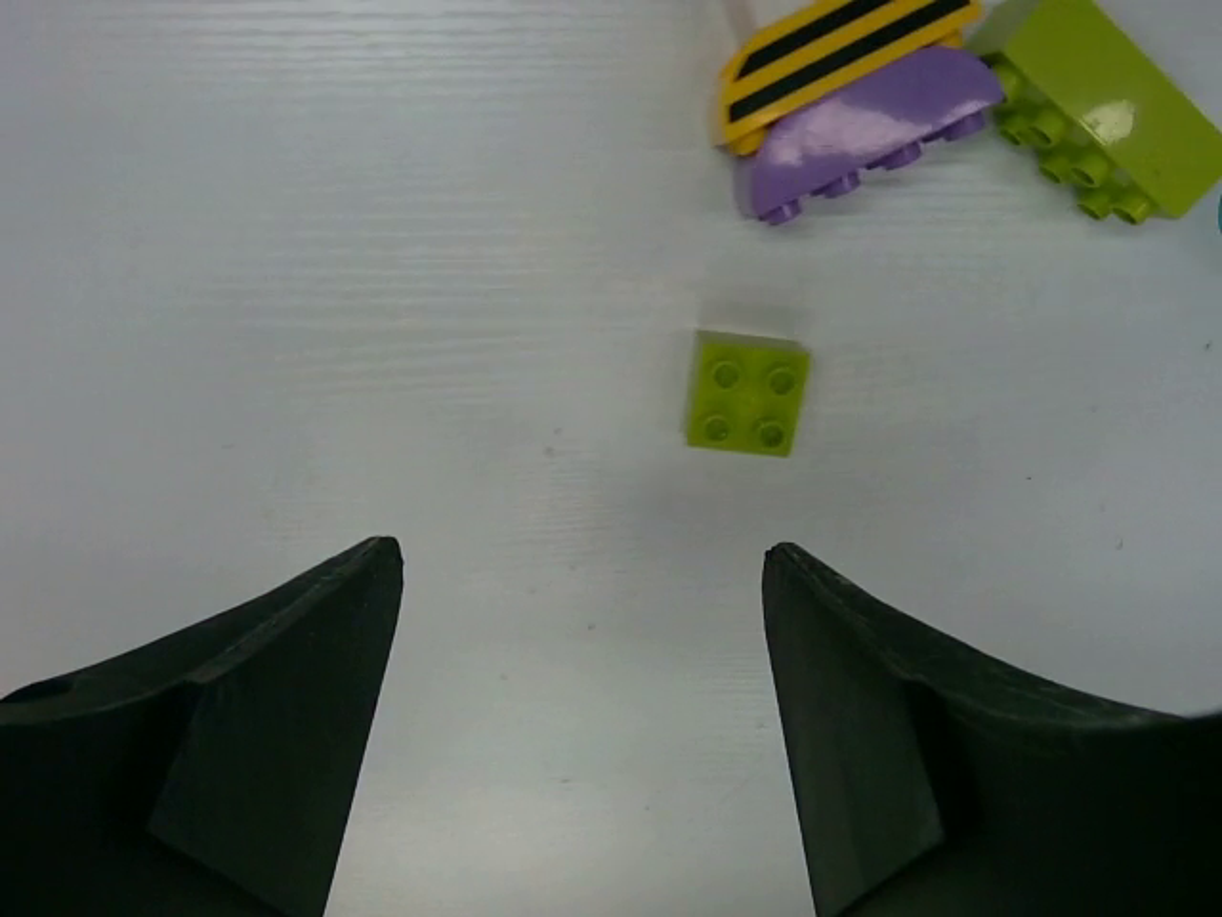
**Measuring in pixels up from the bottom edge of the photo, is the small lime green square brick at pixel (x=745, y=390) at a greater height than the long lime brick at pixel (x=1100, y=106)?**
No.

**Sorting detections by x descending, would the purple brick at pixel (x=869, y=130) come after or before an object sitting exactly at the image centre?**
Before.

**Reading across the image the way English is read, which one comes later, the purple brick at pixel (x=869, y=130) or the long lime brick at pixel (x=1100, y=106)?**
The long lime brick.

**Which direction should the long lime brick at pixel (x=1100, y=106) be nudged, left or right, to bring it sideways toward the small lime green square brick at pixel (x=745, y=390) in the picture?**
Left.

